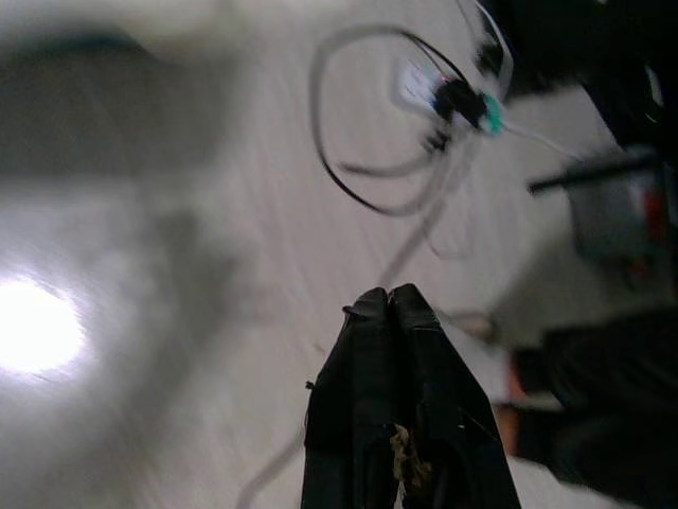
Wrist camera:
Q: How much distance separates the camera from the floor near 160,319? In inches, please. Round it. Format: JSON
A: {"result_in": 17}
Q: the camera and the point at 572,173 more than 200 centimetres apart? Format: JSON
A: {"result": false}
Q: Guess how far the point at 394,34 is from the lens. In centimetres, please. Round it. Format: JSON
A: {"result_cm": 65}
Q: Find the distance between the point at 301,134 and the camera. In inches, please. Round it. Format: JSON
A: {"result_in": 21}
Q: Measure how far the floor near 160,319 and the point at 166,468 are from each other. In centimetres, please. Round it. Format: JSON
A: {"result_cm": 14}
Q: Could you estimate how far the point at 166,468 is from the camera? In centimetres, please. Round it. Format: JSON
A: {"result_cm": 41}
